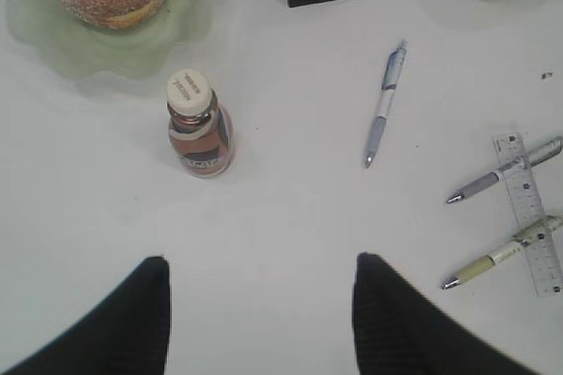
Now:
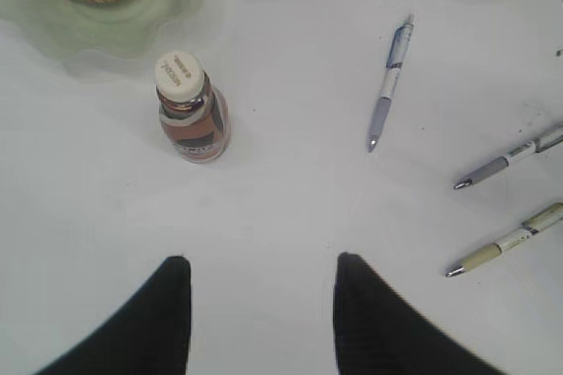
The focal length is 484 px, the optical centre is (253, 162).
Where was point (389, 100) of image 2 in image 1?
[384, 119]
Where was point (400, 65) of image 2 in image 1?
[394, 87]
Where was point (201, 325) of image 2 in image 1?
[205, 333]
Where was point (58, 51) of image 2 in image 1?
[74, 73]
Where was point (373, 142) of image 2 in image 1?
[370, 159]
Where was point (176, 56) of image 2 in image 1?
[186, 74]
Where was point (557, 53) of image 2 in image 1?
[542, 76]
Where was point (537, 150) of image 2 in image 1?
[526, 166]
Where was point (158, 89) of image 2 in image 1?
[169, 104]
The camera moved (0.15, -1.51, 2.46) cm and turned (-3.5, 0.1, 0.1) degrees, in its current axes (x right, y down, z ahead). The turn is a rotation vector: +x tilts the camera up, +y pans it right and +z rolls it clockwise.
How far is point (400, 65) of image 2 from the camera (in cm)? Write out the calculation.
Same point in image 1: (394, 87)
Lens distortion: small
Corrected for the turn = (394, 87) rotated by (3.5, -0.1, -0.1) degrees = (395, 56)
Parallax in y = 56 - 65 = -9 px, too small to triangulate
Depth by eye ≈ 48.2 cm
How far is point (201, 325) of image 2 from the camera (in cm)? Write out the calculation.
Same point in image 1: (205, 333)
Lens distortion: small
Corrected for the turn = (205, 333) rotated by (3.5, -0.1, -0.1) degrees = (205, 301)
Parallax in y = 301 - 325 = -24 px
Pixels from centre = 301 - 162 = 139 px
Depth = (focal length · move down - pixels from centre · move ahead) / parallax = (484 · (-1.51) - 139 · 2.46) / (-24) = (-730.84 - 341.94) / (-24) = -1072.78 / (-24) = 44.7 cm
